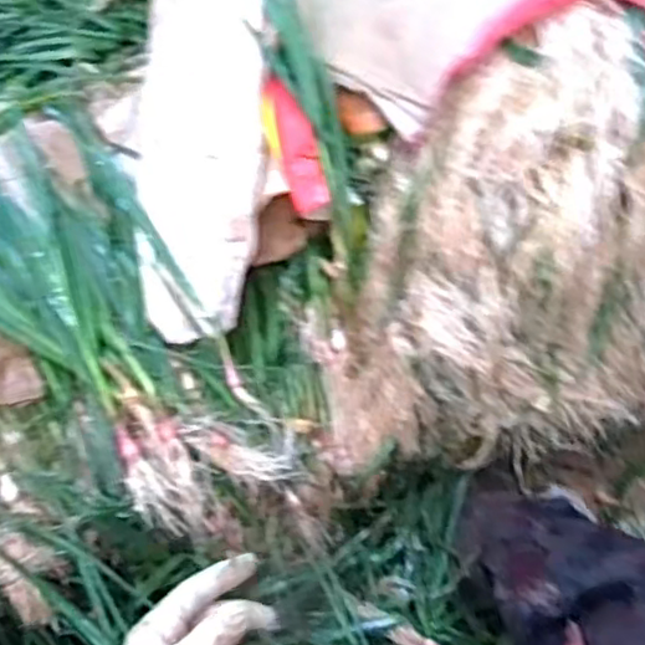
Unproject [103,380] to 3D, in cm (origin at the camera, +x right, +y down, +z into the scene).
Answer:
(-19.4, 5.3, 66.2)

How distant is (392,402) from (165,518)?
255mm

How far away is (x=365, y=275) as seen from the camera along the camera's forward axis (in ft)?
2.471

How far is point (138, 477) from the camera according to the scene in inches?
25.12

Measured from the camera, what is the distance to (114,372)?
26.34 inches

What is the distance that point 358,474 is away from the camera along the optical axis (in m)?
0.756

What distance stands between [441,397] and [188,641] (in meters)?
0.390

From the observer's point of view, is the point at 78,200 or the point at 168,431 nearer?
the point at 168,431

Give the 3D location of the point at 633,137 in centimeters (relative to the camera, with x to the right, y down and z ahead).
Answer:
(23.4, -13.8, 63.7)

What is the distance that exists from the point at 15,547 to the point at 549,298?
49.7cm

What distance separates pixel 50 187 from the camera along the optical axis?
0.764 metres

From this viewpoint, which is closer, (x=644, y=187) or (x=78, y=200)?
(x=644, y=187)

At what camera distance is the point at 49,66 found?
42.05 inches

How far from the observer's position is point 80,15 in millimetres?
1092

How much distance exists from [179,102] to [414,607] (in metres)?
0.577

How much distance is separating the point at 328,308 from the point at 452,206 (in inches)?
6.43

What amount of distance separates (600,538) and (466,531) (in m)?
0.211

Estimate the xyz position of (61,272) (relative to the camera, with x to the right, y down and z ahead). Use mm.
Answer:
(-243, -44, 701)

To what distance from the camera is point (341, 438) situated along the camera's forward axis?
0.768 meters

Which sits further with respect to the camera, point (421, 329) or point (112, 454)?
point (421, 329)

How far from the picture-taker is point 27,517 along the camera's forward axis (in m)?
0.621
